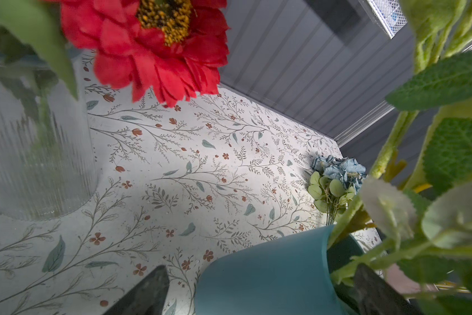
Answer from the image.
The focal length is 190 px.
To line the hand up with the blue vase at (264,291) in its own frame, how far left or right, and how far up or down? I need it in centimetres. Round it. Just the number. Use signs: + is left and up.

(-1, -8)

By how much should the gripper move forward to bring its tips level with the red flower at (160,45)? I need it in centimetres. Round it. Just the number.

4

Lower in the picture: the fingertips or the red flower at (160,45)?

the fingertips

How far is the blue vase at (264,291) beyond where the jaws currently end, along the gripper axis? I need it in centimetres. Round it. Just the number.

4

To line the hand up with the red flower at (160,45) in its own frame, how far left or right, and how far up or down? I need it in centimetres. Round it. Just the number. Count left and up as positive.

(+4, +10)

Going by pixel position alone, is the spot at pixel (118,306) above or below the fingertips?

below

